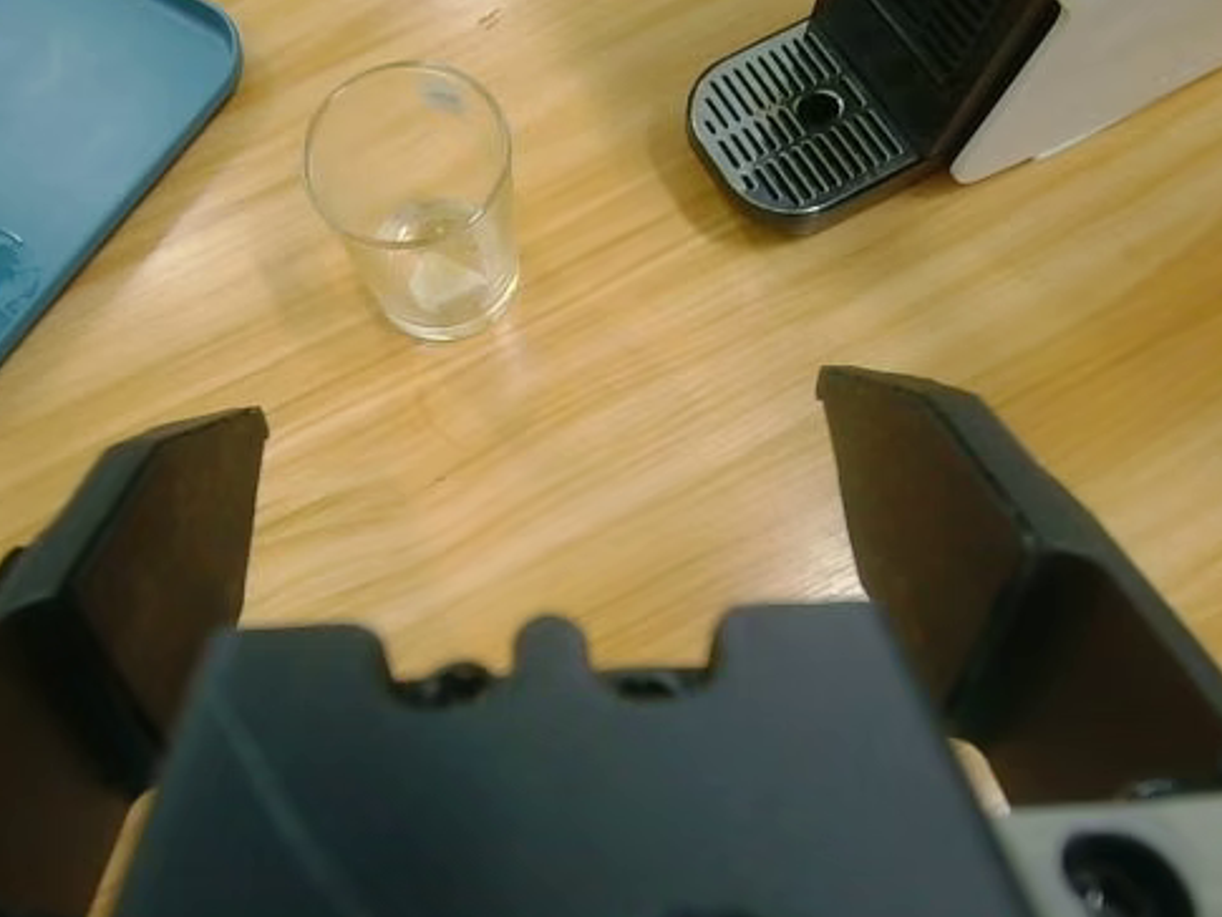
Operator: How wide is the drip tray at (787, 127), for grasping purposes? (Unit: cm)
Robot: ~7.2 cm
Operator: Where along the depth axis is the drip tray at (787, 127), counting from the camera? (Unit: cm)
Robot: ~31.6 cm
